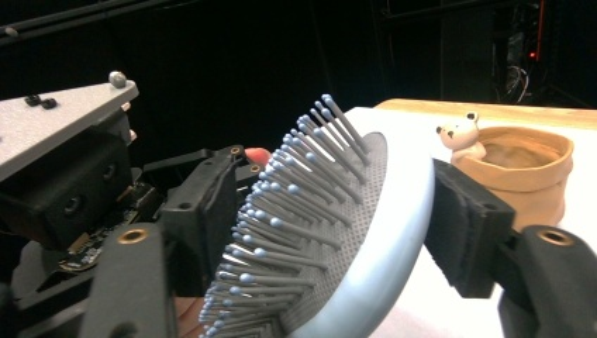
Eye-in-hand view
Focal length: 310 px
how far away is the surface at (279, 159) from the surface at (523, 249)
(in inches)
~2.4 inches

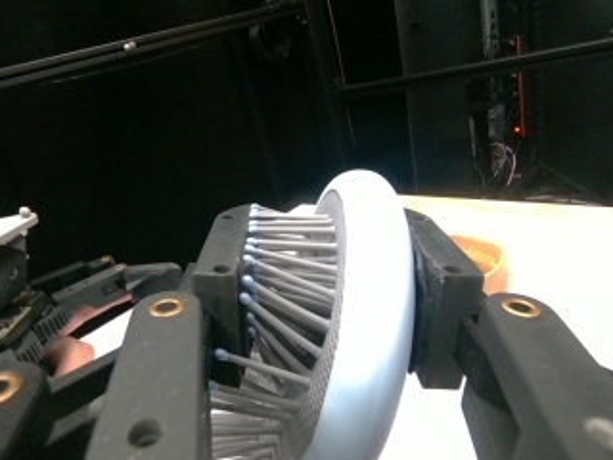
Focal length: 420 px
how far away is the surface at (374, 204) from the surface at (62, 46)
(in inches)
~45.2 inches

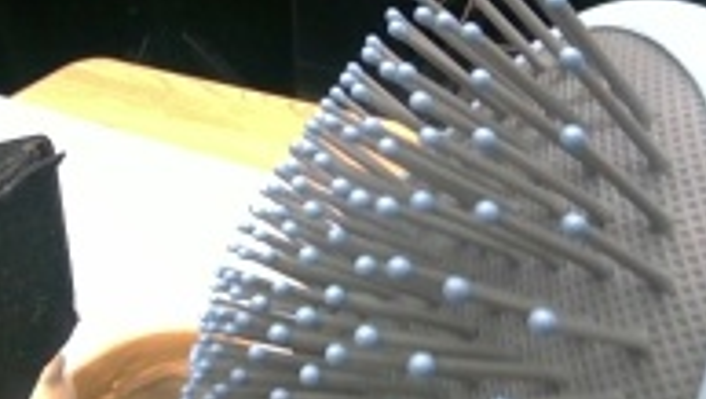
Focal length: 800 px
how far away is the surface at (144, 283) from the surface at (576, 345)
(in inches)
~12.3 inches

